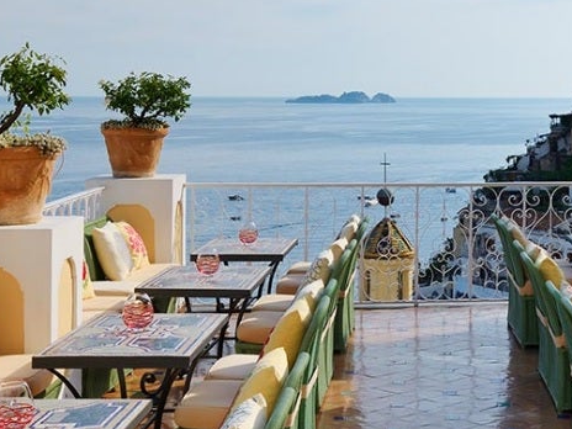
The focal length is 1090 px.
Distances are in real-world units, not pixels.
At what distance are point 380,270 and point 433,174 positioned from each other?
1593 inches

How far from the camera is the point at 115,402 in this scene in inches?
160

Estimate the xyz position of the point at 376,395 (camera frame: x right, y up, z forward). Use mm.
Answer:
(539, -1059, 6445)

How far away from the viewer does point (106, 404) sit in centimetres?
401

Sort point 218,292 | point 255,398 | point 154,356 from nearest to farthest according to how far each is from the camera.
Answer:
point 255,398 < point 154,356 < point 218,292

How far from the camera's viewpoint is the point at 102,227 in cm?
792

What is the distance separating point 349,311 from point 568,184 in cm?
241

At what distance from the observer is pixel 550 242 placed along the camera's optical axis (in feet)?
35.0

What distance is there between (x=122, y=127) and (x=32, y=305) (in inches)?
119

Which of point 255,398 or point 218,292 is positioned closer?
point 255,398

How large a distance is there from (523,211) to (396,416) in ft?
11.9

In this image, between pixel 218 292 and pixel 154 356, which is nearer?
pixel 154 356

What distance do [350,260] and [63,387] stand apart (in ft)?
6.32

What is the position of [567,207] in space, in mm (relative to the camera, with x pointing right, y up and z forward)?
(2559, 54, 9668)

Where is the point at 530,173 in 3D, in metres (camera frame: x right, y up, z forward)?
(6.86, 1.14, 29.90)

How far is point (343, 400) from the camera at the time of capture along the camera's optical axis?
6354mm

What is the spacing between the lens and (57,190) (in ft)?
152

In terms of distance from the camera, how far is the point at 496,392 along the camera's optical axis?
20.9 ft

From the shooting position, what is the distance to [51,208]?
7588 millimetres

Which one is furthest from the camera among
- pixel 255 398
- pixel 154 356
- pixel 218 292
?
pixel 218 292

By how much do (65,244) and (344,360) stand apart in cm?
213

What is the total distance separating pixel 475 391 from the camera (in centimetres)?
642
